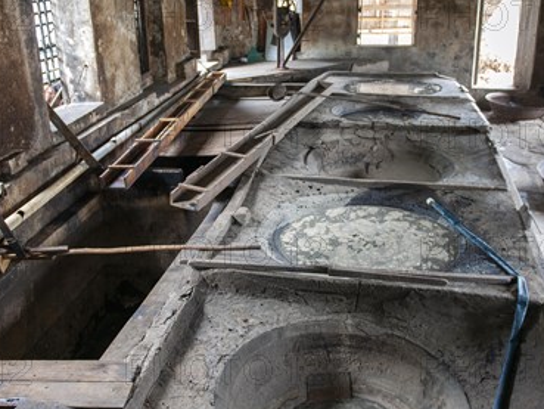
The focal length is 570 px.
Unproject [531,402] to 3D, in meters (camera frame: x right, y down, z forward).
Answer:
(1.71, 1.30, 3.87)

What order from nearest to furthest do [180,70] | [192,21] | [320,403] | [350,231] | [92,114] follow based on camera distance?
[320,403] → [350,231] → [92,114] → [180,70] → [192,21]

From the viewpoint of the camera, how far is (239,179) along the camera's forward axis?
22.6 ft

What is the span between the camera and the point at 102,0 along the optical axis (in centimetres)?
765

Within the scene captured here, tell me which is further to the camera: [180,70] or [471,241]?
[180,70]

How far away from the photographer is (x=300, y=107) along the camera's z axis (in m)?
9.47

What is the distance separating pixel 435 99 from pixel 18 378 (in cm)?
812

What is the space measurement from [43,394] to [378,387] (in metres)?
2.51

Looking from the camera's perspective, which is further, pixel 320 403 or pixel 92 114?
pixel 92 114

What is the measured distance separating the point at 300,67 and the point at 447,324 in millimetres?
9679

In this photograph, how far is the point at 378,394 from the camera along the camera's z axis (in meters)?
4.69

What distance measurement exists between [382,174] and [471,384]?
4488 mm

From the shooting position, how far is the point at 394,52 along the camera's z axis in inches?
567

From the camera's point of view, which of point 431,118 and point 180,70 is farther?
point 180,70

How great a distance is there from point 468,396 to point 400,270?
1107 millimetres

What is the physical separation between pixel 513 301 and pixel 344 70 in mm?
9759

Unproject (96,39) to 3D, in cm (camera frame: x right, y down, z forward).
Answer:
(-232, -219, 748)

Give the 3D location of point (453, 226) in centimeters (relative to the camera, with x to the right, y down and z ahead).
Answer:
(181, 22, 575)

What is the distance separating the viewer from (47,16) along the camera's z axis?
7.47 m

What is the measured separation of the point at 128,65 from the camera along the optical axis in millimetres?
8564

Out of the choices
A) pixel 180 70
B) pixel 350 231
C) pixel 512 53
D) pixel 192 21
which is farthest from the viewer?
pixel 512 53

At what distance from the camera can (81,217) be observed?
672cm

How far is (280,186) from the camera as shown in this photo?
684 centimetres
